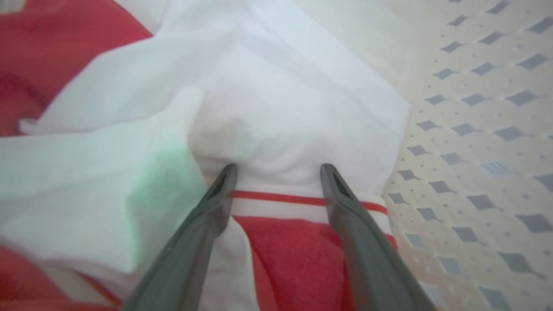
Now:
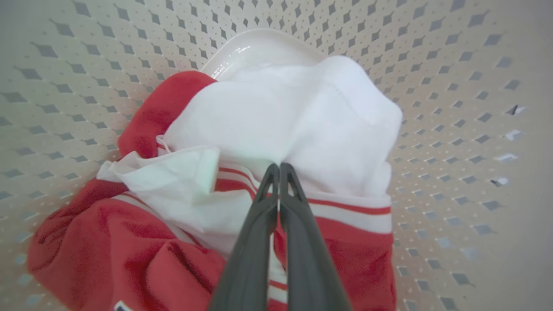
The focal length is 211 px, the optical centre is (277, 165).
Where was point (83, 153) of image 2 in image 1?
out of view
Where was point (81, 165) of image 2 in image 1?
out of view
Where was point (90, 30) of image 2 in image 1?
out of view
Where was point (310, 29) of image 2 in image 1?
out of view
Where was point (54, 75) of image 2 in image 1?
out of view
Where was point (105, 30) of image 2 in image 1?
out of view
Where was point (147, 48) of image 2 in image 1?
out of view
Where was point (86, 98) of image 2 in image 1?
out of view
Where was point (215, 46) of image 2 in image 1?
out of view
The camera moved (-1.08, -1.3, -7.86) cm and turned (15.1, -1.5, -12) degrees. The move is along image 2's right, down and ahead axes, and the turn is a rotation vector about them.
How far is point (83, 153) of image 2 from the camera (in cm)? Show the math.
Match in image 1: out of view, so can't triangulate
Depth: about 13.5 cm
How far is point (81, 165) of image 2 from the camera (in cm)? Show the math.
Match in image 1: out of view, so can't triangulate
Depth: about 13.7 cm
